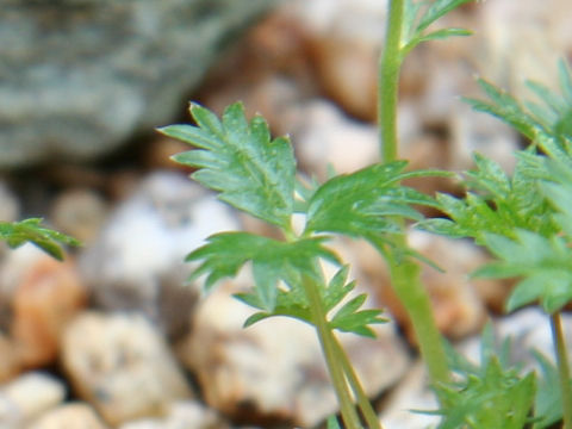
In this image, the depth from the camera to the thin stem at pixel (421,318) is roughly 0.158 m.
